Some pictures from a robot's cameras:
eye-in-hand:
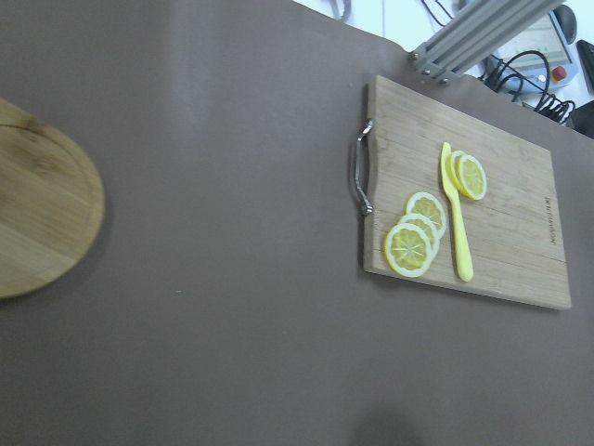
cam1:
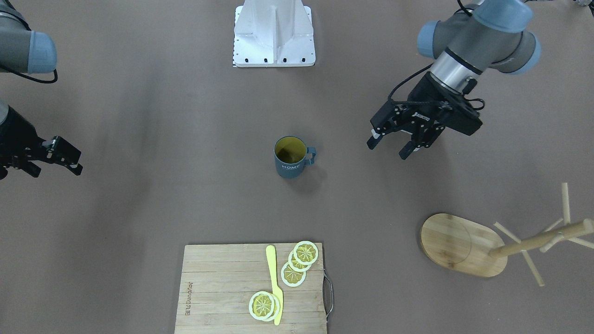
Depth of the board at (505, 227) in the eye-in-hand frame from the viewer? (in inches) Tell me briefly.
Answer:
I'd say 21.7 inches.
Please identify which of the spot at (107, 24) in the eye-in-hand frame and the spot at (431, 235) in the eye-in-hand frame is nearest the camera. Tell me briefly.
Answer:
The spot at (107, 24) in the eye-in-hand frame is closer.
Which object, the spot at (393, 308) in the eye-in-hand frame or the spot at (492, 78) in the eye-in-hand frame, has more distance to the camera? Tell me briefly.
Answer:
The more distant is the spot at (492, 78) in the eye-in-hand frame.
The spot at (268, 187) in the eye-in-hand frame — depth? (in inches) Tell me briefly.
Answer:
Looks like 16.5 inches.
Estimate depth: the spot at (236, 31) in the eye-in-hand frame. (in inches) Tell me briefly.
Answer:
Around 17.7 inches.
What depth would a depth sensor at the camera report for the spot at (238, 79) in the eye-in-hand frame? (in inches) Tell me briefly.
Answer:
17.2 inches from the camera.
